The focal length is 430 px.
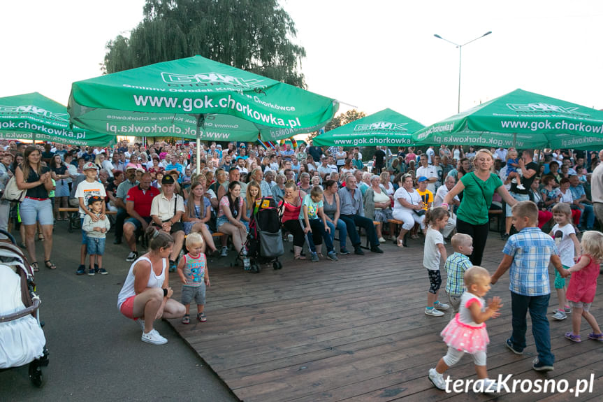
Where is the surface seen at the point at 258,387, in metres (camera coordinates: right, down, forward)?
(-0.32, 1.38, 3.17)

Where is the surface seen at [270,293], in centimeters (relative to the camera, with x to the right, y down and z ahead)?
(-41, 121, 559)

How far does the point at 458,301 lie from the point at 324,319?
141 cm

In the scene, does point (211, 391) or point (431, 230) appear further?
point (431, 230)

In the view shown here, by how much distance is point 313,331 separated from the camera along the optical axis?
14.1 feet

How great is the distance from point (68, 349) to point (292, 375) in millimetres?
2057

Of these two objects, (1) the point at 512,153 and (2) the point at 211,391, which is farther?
(1) the point at 512,153

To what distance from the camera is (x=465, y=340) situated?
115 inches

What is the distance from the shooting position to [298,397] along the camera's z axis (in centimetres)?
304

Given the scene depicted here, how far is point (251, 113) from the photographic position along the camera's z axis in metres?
5.21

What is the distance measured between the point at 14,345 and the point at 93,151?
15.9 metres

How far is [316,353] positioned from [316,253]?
3.86 m

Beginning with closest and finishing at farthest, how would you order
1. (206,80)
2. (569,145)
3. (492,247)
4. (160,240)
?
(160,240) → (206,80) → (492,247) → (569,145)

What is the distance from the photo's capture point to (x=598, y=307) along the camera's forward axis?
16.4 feet

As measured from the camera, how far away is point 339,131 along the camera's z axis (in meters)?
12.8

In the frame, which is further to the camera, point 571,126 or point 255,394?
point 571,126

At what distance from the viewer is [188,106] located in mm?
5152

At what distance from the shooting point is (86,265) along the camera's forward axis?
6.80 metres

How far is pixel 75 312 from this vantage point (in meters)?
4.73

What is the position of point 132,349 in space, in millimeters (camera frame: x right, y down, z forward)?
(-1532, 1342, 3867)

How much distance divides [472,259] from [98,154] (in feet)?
36.5

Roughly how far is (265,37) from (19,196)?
24.3m

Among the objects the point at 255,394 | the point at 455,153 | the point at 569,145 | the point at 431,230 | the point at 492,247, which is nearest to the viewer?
the point at 255,394
